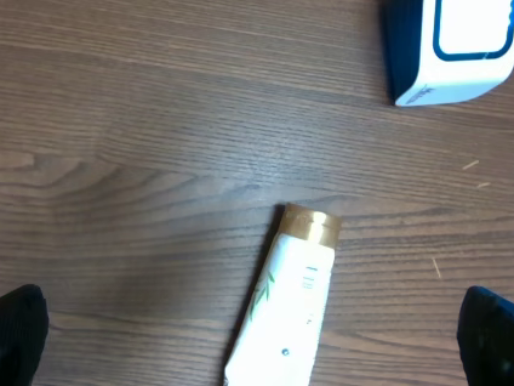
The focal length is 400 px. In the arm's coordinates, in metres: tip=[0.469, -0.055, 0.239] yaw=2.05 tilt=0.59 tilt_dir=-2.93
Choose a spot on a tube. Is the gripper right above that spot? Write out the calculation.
Tube: at (272, 361)
Going straight down, the gripper lands at: (196, 238)
Gap right in the picture ≈ 0.057 m
Gap up in the picture ≈ -0.089 m
Picture right, in the arm's axes = (cos(yaw), sin(yaw)) = (cos(2.05), sin(2.05)) = (-0.461, 0.887)
Picture up, in the arm's axes = (-sin(yaw), cos(yaw)) = (-0.887, -0.461)
Move = gap right · picture right + gap up · picture up = 0.057 · (-0.461, 0.887) + (-0.089) · (-0.887, -0.461) = (0.053, 0.092) m
New position = tip + move = (0.469, -0.055) + (0.053, 0.092) = (0.522, 0.037) m
Distance to move = √(0.053² + 0.092²) = 0.106 m
Lined up (within 0.02 m)? 0.106 ≥ 0.02, so no
